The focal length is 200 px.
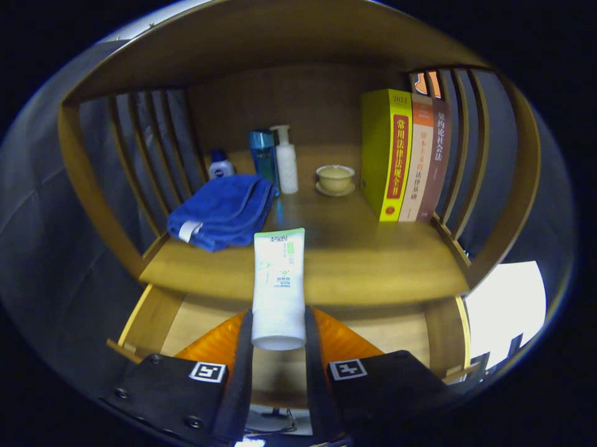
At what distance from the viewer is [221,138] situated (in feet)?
1.421

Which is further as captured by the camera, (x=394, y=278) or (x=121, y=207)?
(x=121, y=207)

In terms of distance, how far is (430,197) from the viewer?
1.039 feet

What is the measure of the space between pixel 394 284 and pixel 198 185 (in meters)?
0.501

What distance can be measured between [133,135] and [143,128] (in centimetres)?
3.0

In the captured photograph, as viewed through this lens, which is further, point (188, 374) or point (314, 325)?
point (314, 325)

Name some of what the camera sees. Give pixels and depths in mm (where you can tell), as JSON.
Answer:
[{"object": "countertop", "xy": [360, 261], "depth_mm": 309}, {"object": "open drawer", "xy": [155, 313], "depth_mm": 269}, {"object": "saucer", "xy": [343, 193], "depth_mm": 445}, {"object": "white pump bottle", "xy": [286, 161], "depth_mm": 436}, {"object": "blue bottle", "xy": [262, 156], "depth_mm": 427}, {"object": "white tube", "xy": [278, 285]}]

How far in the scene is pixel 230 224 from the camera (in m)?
0.320

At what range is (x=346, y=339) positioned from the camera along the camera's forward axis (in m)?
0.094

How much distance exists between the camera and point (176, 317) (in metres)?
0.322

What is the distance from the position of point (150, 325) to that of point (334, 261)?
0.355 metres

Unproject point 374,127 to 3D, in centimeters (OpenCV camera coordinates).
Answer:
(14.3, -20.1, 31.6)

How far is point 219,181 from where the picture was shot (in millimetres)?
410

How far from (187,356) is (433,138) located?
39.9 cm

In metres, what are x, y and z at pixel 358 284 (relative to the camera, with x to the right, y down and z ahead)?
(0.089, 0.100, 0.275)

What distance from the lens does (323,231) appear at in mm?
374

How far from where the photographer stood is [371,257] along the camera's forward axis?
313mm

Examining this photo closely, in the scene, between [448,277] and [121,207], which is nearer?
[448,277]
